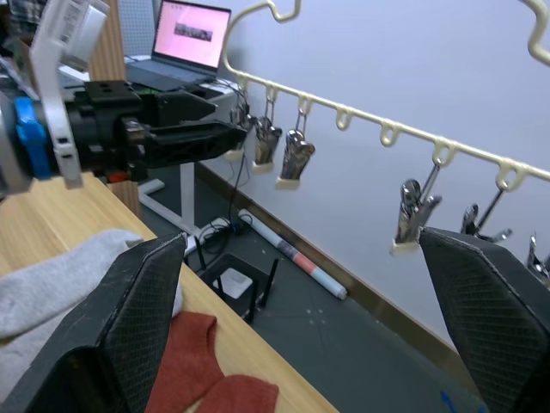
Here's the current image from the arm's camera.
Prompt: the depth at the grey sock at <52, 270> in meters? Reply in plain English.
Response: The estimated depth of the grey sock at <52, 270> from the camera is 0.389 m.

Prompt: Is it the case that the red sock at <193, 356> lies farther from the camera than the table at <52, 206>? Answer yes or no.
Response: no

Prompt: Based on this photo, what's the distance between the red sock at <193, 356> and the table at <52, 206> in meters? Reply in plain English.
Response: The table at <52, 206> lies at a distance from the red sock at <193, 356> of about 0.328 m.

Prompt: If I'm looking through this camera, how far away is the spot at pixel <449, 279> in meters? Reply in plain English.
Response: The z-distance from the camera to the spot at pixel <449, 279> is 0.089 m.

Prompt: Compute the depth of the laptop at <190, 38> in camera coordinates. Report lengths in meters. Reply in plain English.
Response: The camera sees the laptop at <190, 38> at a depth of 1.286 m.

Prompt: distance camera the spot at pixel <63, 342>
Report lengths in meters. Reply in plain English.
Response: In this image, the depth of the spot at pixel <63, 342> is roughly 0.059 m.

Prompt: Tell me if the spot at pixel <190, 37> is beyond 3 m from the camera. Answer yes or no.
Response: no

